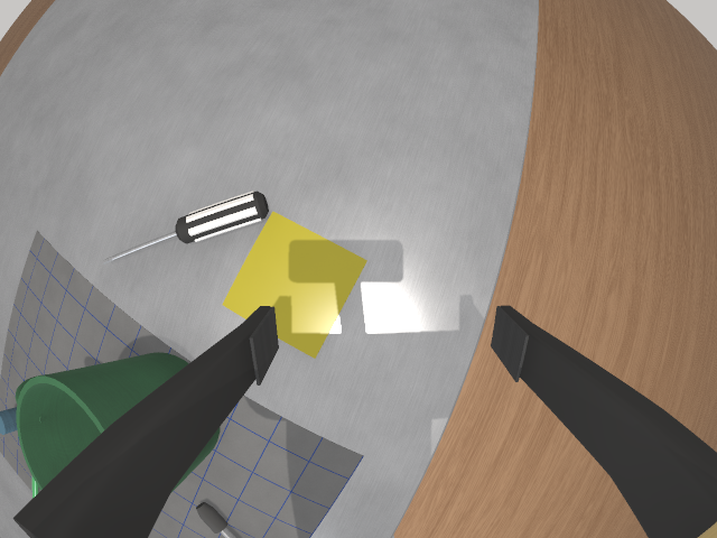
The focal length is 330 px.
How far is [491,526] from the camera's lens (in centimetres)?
102.7

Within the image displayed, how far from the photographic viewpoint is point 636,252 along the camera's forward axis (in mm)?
1178

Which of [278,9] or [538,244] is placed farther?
[538,244]

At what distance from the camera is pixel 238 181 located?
19.5 centimetres

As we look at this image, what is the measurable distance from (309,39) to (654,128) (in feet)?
7.37

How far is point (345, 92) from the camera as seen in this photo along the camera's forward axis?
0.20 m

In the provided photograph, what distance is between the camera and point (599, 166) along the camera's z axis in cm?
121.8

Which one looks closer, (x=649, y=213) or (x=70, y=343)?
(x=70, y=343)

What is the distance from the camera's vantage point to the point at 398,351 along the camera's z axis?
0.610 feet

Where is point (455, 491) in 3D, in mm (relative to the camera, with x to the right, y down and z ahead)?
(385, 883, 1048)

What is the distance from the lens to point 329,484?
0.17 metres

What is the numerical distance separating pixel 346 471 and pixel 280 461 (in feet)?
0.14

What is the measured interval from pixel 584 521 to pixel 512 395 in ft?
3.25

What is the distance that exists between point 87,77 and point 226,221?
25.4 cm

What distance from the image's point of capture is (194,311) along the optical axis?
18.5 centimetres

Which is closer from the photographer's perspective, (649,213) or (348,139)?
(348,139)

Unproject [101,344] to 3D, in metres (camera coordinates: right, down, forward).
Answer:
(-0.185, 0.054, 0.180)
